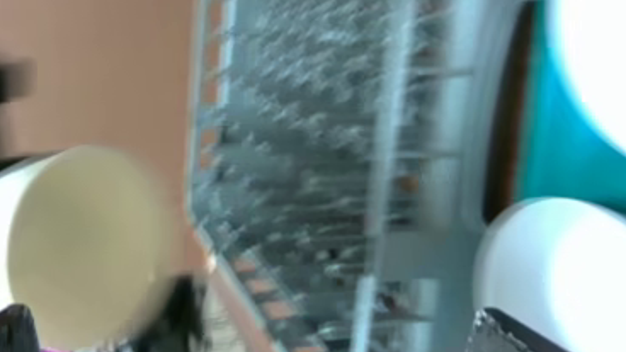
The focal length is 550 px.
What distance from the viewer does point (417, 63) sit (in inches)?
13.45

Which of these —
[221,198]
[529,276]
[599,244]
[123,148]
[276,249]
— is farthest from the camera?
[123,148]

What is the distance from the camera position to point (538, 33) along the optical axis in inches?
13.93

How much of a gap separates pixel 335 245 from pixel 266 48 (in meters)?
0.291

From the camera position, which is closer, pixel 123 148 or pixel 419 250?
pixel 419 250

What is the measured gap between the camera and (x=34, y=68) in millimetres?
809

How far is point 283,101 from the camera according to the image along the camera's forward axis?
0.656 meters

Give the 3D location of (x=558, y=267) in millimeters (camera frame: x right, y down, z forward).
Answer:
(143, 53, 348)

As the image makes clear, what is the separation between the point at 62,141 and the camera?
0.858 meters

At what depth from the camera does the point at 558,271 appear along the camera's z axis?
0.348 metres

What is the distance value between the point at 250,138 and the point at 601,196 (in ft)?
1.517

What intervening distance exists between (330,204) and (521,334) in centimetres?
47.3

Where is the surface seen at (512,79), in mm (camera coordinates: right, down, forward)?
(126, -63, 364)

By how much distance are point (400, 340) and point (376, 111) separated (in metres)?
0.201

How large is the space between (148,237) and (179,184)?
749 millimetres

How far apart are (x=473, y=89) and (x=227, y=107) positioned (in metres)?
0.480

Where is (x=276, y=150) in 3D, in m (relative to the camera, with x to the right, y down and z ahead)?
(-0.045, -0.031, 0.663)

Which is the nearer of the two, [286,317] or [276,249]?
[286,317]

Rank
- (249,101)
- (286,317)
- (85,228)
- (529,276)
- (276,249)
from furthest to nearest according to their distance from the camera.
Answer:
(249,101) → (276,249) → (286,317) → (529,276) → (85,228)

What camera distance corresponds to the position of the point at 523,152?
0.370 meters

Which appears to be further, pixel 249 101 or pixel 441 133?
pixel 249 101

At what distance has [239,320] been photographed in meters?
0.910

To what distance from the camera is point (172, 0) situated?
2.878ft
